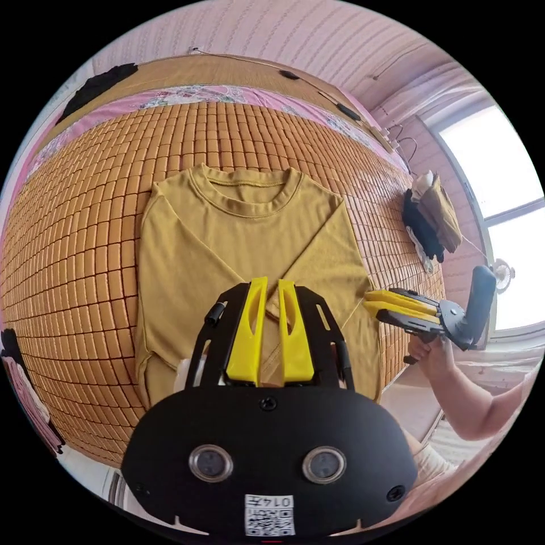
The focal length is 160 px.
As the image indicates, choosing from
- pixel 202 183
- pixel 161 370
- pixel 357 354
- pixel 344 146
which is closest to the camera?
pixel 161 370

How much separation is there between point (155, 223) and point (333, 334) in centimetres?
24.4

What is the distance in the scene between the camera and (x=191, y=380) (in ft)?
0.184

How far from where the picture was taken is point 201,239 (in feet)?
0.665

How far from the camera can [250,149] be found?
0.250 m

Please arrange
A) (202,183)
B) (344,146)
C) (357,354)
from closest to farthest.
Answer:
1. (202,183)
2. (357,354)
3. (344,146)

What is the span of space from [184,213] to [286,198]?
0.550ft

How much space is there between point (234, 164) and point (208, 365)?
0.298 m

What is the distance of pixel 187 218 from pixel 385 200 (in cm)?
55.4

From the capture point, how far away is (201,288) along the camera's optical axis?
0.196 metres

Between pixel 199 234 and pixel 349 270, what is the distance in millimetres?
269

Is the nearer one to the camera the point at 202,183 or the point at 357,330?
the point at 202,183

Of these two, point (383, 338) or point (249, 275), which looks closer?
point (249, 275)

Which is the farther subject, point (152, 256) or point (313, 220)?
point (313, 220)

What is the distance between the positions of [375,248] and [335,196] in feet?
0.522

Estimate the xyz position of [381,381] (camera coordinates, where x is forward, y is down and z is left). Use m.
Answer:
(0.293, 0.253, -0.265)

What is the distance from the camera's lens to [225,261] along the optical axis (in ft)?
0.697

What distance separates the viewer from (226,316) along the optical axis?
3.36 inches

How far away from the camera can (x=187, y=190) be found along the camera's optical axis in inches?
7.83

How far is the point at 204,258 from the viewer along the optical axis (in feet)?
0.659

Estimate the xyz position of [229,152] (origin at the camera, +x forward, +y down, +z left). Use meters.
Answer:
(0.233, -0.230, 0.082)

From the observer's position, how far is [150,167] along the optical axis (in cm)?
17.8

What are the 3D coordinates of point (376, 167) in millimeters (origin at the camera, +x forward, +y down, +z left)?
(436, -410, -376)
